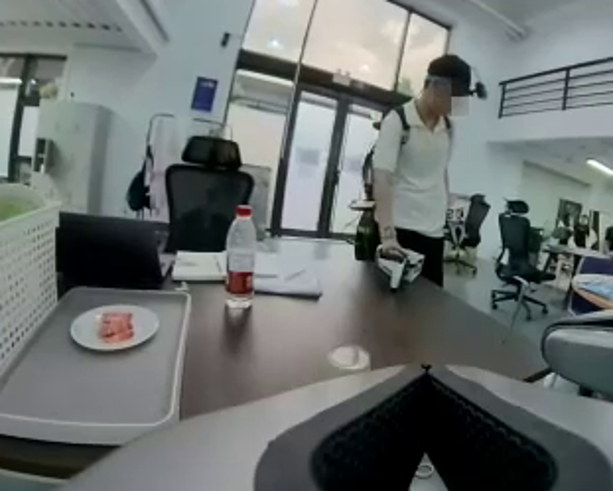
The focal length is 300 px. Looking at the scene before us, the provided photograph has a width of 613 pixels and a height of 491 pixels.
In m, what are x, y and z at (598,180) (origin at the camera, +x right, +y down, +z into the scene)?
(5.051, -1.128, 3.497)

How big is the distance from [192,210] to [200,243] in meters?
0.19

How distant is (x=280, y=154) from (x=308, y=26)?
200.2cm

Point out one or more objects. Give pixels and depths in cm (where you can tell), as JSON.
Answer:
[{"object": "person", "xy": [418, 176], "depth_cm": 122.4}, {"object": "water bottle", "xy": [243, 257]}]

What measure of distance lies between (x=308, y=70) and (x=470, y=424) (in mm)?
4860

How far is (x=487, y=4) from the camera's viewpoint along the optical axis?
3.56 m

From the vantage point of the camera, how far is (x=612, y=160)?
2.99m

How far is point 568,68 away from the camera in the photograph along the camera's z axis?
285.6 centimetres

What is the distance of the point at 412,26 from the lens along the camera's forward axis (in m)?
4.15

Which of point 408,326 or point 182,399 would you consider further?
point 408,326

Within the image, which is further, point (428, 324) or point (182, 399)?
point (428, 324)

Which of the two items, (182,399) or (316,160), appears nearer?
(182,399)

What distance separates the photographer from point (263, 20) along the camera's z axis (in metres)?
3.84

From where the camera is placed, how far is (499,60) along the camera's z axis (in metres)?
4.16

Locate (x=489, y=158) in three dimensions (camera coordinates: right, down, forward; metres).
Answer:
(3.256, -1.609, 4.567)

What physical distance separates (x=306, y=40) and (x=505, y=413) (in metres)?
5.02

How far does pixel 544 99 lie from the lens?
3403 mm

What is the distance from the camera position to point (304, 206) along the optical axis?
15.463ft
